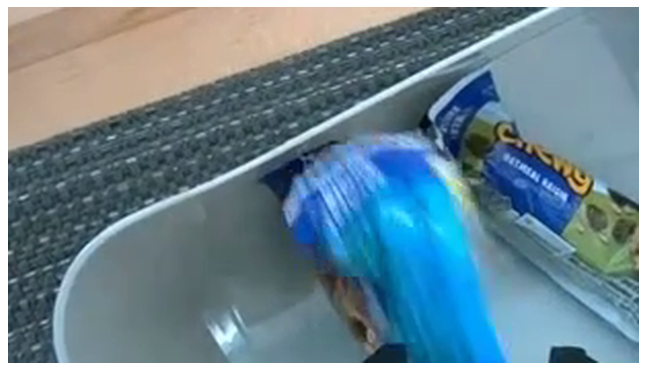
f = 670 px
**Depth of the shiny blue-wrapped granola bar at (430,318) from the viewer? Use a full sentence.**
The shiny blue-wrapped granola bar at (430,318) is at a depth of 0.130 metres.

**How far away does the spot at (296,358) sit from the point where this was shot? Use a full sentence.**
Seen from the camera, the spot at (296,358) lies at a depth of 0.207 metres.

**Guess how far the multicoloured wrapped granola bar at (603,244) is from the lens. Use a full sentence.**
Judging by eye, the multicoloured wrapped granola bar at (603,244) is 0.182 metres from the camera.

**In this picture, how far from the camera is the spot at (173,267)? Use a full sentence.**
The distance between the lens and the spot at (173,267) is 0.201 metres.

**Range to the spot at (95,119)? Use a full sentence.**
In this image, the depth of the spot at (95,119) is roughly 0.200 metres.

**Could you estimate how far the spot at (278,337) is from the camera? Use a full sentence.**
The spot at (278,337) sits 0.206 metres from the camera.

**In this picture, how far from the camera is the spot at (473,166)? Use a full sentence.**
In camera coordinates, the spot at (473,166) has a depth of 0.182 metres.

